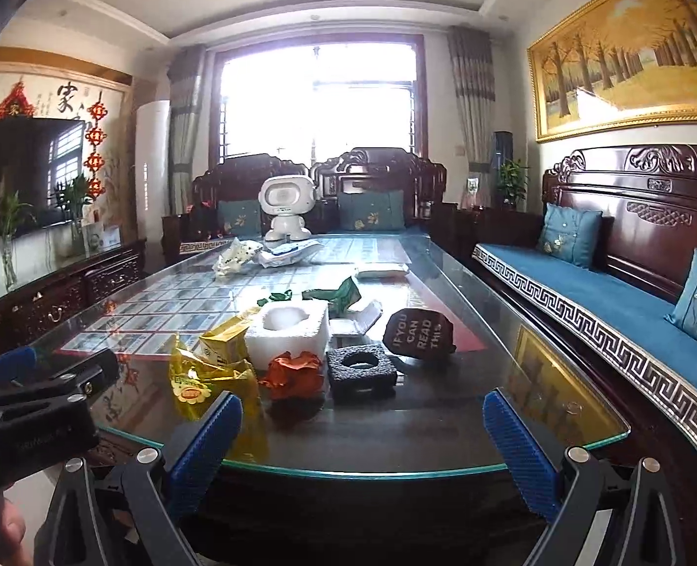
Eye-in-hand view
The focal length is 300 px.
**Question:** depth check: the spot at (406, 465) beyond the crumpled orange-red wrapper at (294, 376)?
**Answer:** no

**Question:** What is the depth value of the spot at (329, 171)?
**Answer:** 242.1 cm

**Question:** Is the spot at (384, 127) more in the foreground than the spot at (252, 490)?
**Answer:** no

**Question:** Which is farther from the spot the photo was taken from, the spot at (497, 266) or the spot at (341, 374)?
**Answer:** the spot at (497, 266)

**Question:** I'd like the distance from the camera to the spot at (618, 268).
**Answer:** 103.4 cm

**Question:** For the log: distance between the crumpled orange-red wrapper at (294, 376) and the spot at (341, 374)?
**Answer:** 4.9 cm

